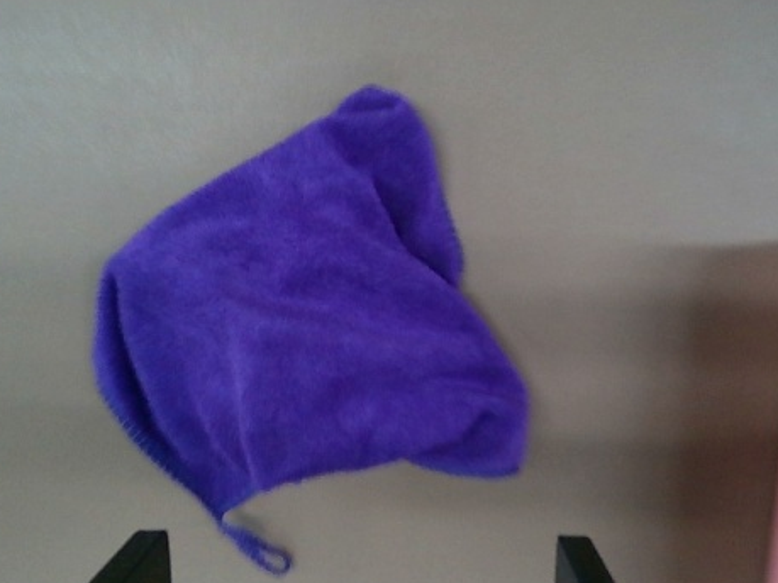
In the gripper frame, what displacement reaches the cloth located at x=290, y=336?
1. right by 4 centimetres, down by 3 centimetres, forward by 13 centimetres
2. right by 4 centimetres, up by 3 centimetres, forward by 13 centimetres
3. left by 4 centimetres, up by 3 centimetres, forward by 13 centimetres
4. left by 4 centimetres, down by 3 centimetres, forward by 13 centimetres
3. left by 4 centimetres, up by 3 centimetres, forward by 13 centimetres
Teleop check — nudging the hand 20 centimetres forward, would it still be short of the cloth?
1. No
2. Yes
1. No
